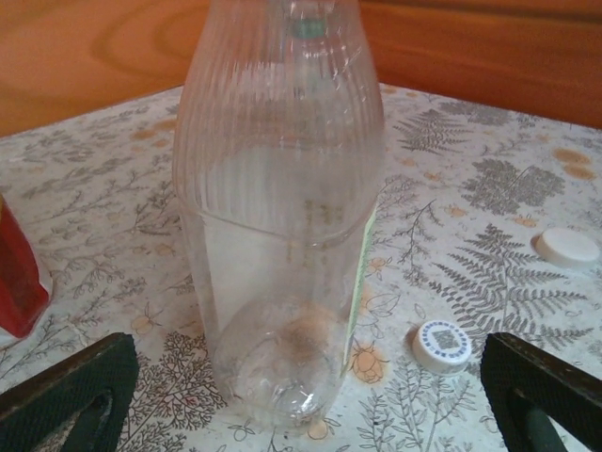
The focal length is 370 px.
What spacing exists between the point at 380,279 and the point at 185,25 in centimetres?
58.4

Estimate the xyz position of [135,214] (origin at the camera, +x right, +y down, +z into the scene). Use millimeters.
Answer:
(-141, -9, 311)

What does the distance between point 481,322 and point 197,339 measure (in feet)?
0.568

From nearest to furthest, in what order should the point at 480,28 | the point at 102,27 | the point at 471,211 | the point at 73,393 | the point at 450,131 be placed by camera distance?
the point at 73,393, the point at 471,211, the point at 450,131, the point at 102,27, the point at 480,28

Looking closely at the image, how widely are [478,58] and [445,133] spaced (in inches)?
7.90

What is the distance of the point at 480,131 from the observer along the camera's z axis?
47.7cm

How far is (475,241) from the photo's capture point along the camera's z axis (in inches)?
11.49

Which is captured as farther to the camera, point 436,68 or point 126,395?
point 436,68

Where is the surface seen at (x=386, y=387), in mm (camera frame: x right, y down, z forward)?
(44, 85, 192)

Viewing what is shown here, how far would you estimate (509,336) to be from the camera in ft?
0.288

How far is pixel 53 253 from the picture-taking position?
0.881 ft

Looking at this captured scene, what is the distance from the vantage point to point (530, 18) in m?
0.514

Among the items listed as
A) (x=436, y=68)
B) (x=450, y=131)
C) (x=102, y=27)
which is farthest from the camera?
(x=436, y=68)

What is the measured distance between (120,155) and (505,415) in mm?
414

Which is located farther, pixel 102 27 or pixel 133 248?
pixel 102 27

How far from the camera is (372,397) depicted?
7.36 inches

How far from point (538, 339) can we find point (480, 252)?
7.9 centimetres

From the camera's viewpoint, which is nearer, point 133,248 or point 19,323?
point 19,323

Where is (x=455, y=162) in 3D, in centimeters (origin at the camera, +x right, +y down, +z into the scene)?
(17.0, -6.9, 40.3)

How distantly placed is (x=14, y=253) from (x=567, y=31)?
2.177 feet

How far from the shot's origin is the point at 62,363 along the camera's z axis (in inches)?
2.84

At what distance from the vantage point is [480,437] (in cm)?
17.2

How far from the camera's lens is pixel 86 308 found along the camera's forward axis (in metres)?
0.228
